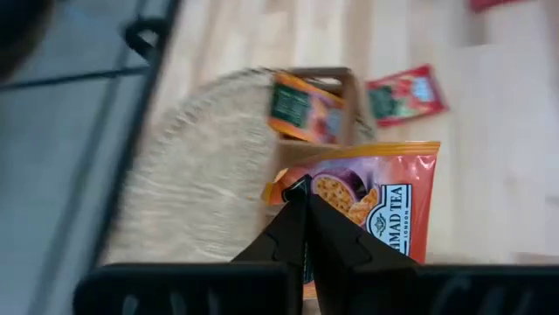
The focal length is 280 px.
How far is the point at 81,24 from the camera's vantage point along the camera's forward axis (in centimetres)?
241.5

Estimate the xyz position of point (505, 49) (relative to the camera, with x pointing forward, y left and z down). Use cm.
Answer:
(30.4, -24.3, -12.0)

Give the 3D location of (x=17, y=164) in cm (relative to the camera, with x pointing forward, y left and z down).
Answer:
(207.6, 195.1, 3.5)

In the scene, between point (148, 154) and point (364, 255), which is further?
point (148, 154)

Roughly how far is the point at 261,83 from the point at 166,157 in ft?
0.587

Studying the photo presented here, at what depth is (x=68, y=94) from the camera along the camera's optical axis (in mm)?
2135

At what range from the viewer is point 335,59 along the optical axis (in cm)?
37.9

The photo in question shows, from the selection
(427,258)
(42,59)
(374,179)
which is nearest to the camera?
(374,179)

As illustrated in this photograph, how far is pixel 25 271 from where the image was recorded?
1.696 m

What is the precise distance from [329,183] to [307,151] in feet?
0.633

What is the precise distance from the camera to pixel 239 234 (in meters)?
0.341

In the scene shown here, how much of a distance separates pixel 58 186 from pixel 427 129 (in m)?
2.227

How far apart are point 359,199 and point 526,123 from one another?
0.275 m

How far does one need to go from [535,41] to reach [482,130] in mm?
113

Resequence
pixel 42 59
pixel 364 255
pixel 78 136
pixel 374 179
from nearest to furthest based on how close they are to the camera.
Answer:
pixel 364 255 < pixel 374 179 < pixel 78 136 < pixel 42 59

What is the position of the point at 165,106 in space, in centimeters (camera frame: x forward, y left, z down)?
(46.4, 19.0, -8.8)

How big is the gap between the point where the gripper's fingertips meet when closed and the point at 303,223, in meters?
0.029

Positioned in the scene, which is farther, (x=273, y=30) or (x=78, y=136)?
(x=78, y=136)

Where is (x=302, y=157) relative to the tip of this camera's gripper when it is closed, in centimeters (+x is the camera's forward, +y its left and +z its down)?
(19.9, -1.3, -2.2)

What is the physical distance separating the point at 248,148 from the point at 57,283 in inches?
72.79

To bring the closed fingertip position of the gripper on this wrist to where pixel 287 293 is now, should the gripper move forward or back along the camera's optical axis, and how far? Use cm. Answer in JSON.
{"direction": "back", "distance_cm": 7.4}

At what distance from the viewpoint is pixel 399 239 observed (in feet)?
0.355

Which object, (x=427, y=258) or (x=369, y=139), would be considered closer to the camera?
(x=427, y=258)

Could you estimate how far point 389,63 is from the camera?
0.348 meters

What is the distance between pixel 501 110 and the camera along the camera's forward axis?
11.28 inches

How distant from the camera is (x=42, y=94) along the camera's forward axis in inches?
89.30

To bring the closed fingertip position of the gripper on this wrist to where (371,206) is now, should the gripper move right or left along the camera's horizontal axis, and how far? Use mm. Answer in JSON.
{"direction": "right", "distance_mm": 24}
